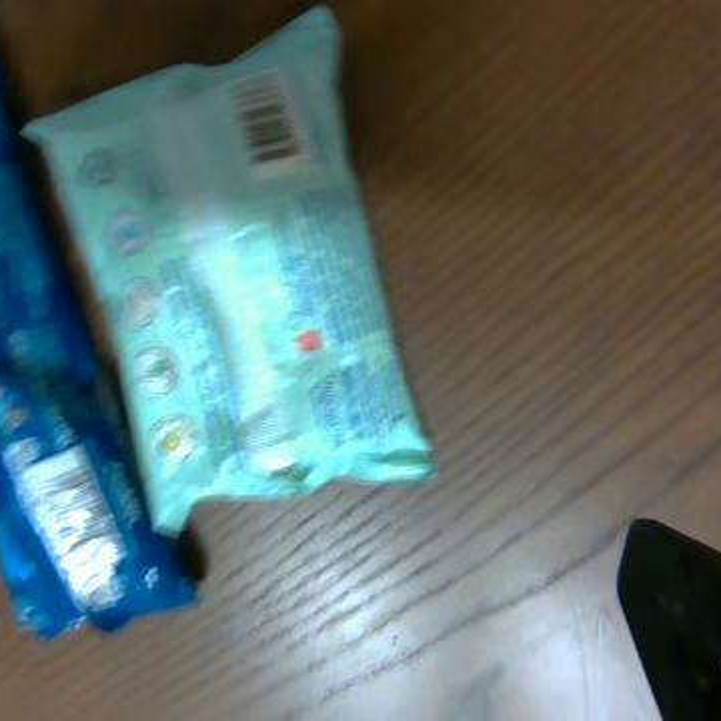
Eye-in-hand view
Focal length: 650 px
### vertical offset of the pale green packet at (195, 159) from the tool axis in the gripper's own frame? Round it. Spell it out.
five centimetres up

### Is the pale green packet left or right of the robot hand?
left

### fingertips to the pale green packet, forward component along the gripper's pointing direction only? Round it. Spell it out.
ten centimetres

